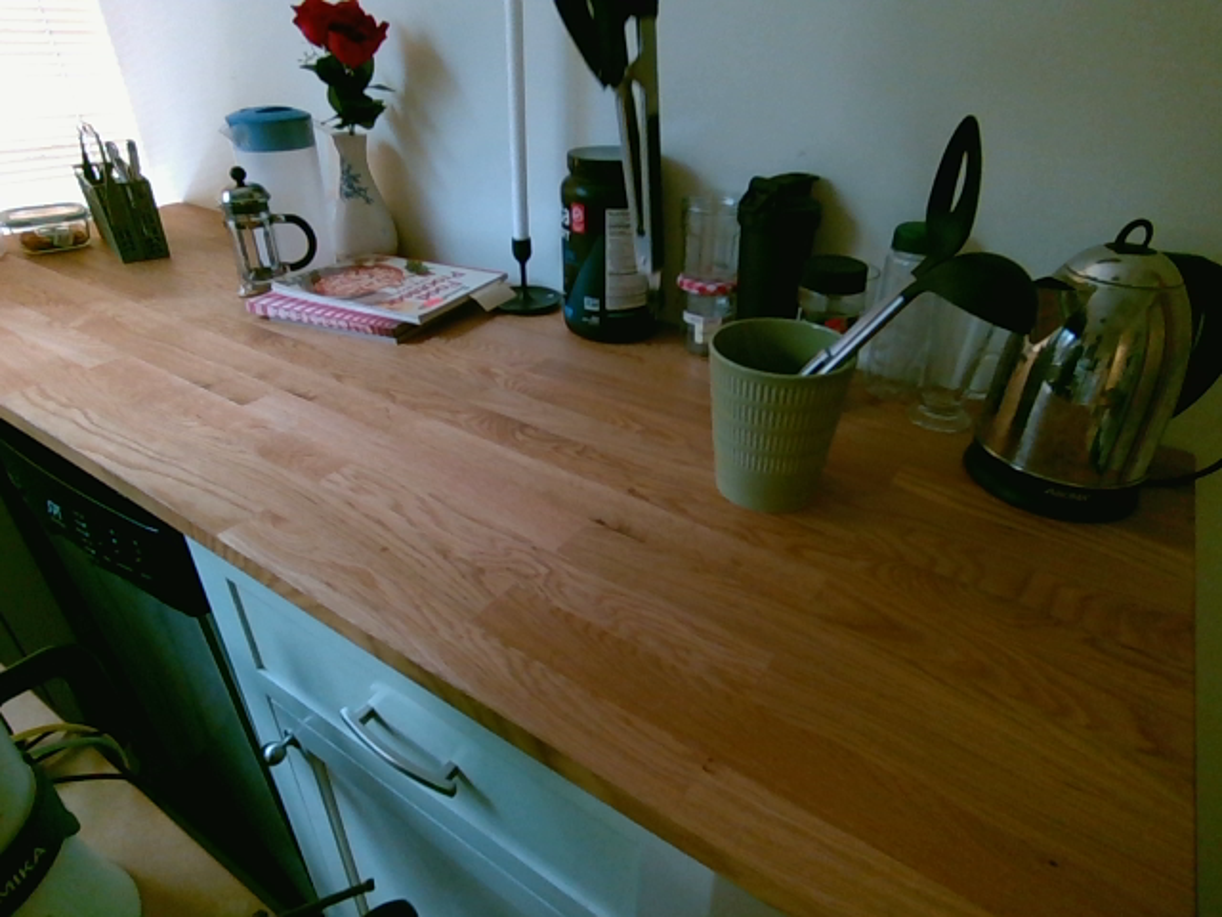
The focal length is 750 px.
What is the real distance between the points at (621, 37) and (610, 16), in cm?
2.4
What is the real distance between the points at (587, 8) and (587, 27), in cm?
1.4
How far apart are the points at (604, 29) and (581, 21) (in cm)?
2.0
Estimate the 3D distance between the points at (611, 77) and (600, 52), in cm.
2.0
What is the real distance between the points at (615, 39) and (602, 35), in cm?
1.2
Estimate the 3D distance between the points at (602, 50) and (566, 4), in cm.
4.1
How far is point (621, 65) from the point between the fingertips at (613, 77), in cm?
1.2
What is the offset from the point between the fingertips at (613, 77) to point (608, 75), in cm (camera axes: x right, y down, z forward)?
-0.5, 0.4, -1.2
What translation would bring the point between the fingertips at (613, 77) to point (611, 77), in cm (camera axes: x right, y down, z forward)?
-0.2, 0.6, -1.2
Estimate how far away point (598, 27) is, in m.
0.57
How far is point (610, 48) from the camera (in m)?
0.58
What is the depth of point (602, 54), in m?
0.58
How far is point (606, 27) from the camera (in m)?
0.56
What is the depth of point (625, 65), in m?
0.60
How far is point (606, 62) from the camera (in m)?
0.59
